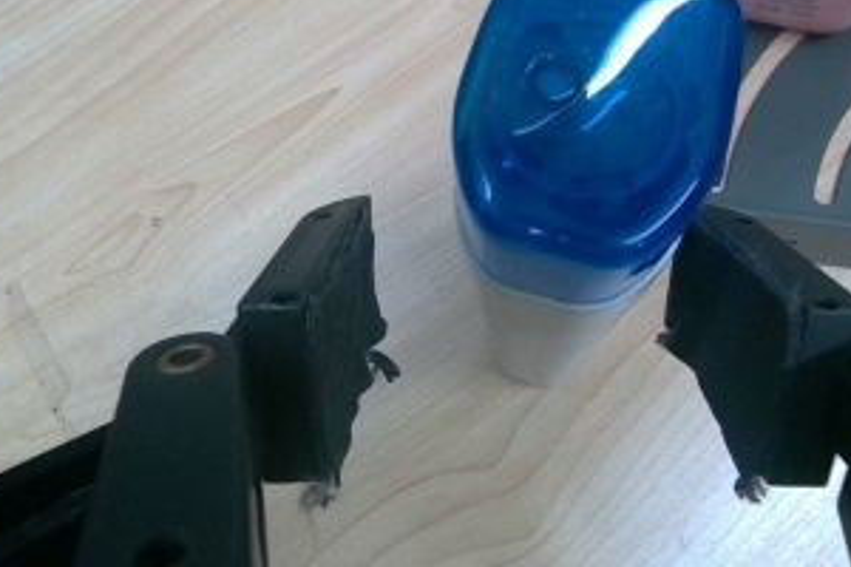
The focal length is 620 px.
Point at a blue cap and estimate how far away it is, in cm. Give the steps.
Position in the image: (591, 126)
Endpoints: (461, 87), (723, 162)
Apparent size = √((723 − 461)² + (162 − 87)²) = 273 px
Actual size ≈ 3.1 cm
Depth = focal length × actual size / apparent size = 620 × 3.1 / 273 = 7.0 cm
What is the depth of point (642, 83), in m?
0.07
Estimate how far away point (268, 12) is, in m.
0.28
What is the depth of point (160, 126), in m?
0.27
